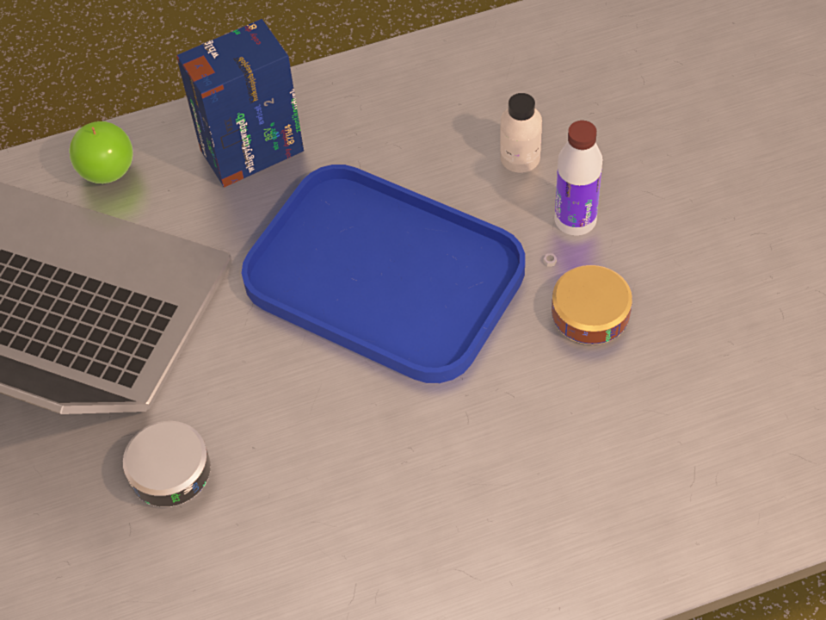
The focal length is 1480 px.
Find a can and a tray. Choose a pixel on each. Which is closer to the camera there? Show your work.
Can: at (167, 463), depth ≈ 148.7 cm
Tray: at (385, 272), depth ≈ 164.4 cm
Compare the depths: 148.7 < 164.4
Answer: can
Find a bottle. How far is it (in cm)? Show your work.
Location: (520, 133)
Edge pixels: (500, 132), (541, 133)
Size in pixels = √((541 − 500)² + (133 − 132)²) = 41 px
Real size ≈ 4.6 cm
Depth = focal length × real size ÷ size in pixels = 1480 × 4.6 ÷ 41 = 166.0 cm
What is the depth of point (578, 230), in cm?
165.6
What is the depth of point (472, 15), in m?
1.859
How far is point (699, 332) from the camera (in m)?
1.586
